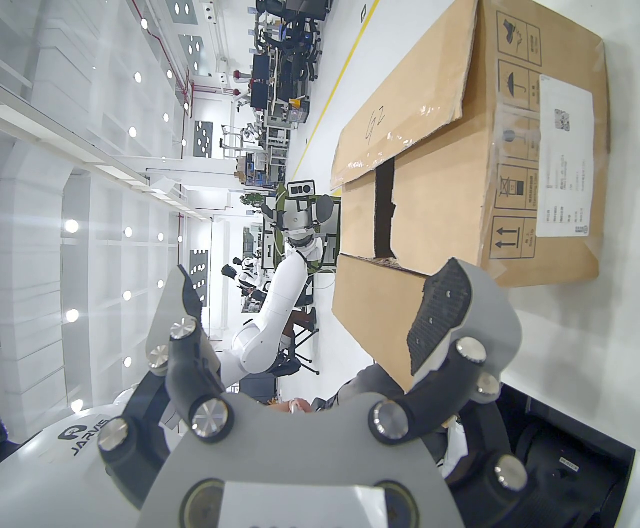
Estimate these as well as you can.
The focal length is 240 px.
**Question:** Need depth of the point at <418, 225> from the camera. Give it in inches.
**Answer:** 9.2 inches

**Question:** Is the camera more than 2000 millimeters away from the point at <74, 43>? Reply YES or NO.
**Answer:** YES

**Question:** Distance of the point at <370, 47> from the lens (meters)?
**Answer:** 2.009 meters

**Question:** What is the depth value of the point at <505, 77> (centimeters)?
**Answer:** 15.5 centimeters

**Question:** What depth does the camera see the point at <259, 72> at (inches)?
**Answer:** 153.2 inches

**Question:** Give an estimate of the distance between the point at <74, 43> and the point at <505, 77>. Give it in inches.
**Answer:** 219.3 inches

